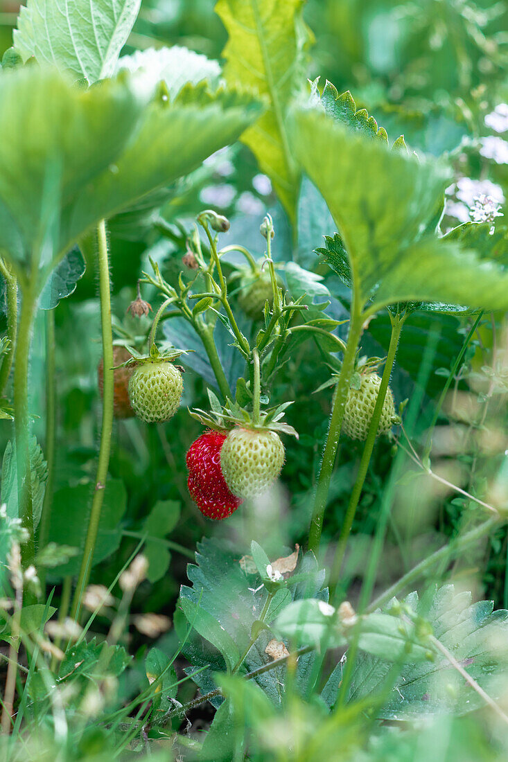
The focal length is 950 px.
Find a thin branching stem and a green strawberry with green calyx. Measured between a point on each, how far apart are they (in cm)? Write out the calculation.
Thin branching stem: pixel (334, 429), depth ≈ 30.8 cm
Green strawberry with green calyx: pixel (156, 386), depth ≈ 33.1 cm
Gap in the image plane ≈ 6.2 cm
Depth gap = 33.1 - 30.8 = 2.3 cm
Straight-line distance = √(gap in the image plane² + depth gap²) = √(6.2² + 2.3²) = 6.6 cm
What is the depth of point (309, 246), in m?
0.423
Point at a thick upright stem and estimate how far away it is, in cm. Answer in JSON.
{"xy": [104, 418], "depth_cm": 33.6}
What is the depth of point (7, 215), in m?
0.255
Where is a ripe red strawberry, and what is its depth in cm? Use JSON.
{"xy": [210, 477], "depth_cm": 32.8}
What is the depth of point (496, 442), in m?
0.357
